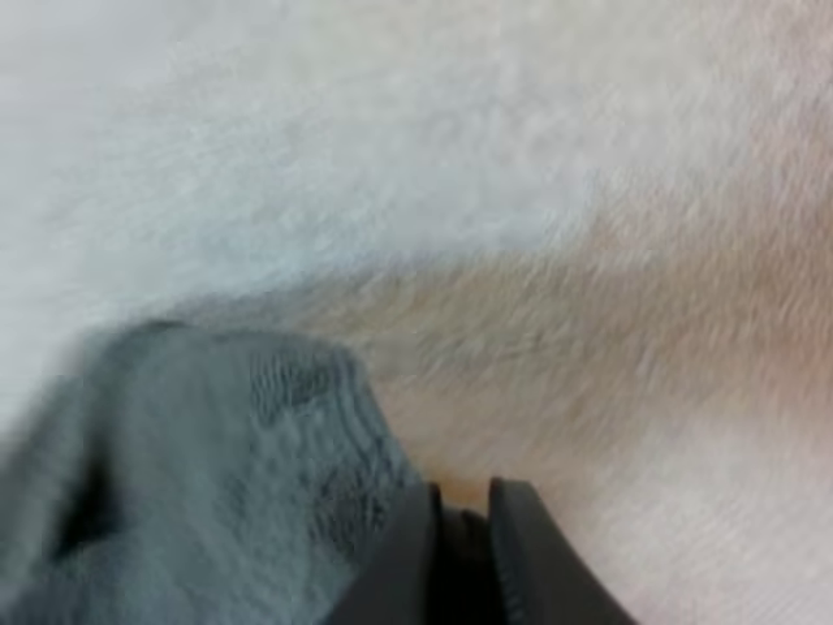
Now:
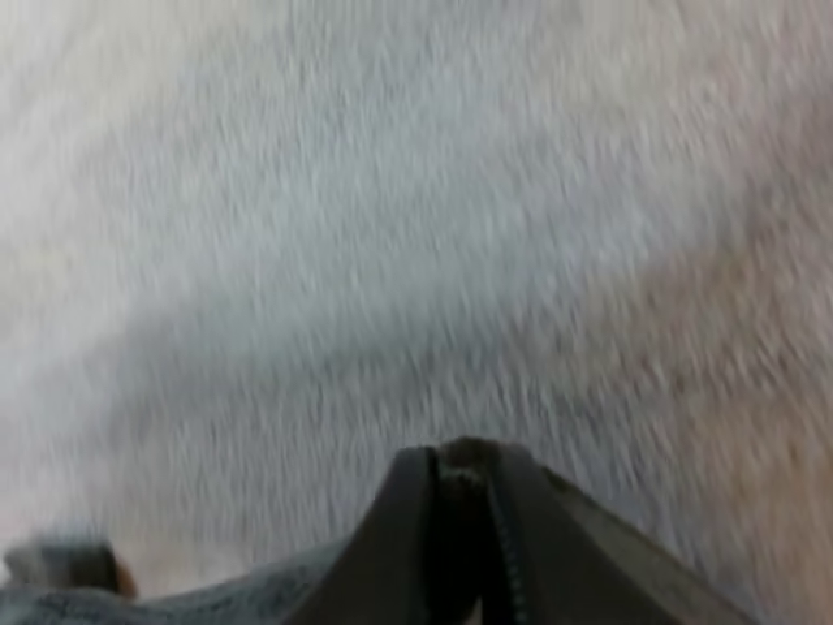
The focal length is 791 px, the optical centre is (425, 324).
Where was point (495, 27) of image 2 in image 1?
out of view
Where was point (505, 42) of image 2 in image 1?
out of view
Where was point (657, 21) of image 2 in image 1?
out of view
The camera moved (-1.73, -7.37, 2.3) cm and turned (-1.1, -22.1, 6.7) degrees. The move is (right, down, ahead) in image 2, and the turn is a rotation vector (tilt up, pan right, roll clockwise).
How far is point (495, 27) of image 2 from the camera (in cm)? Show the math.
Match in image 1: out of view, so can't triangulate
Depth by eye ≈ 26.5 cm
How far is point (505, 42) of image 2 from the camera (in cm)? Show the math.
Match in image 1: out of view, so can't triangulate
Depth by eye ≈ 26.3 cm
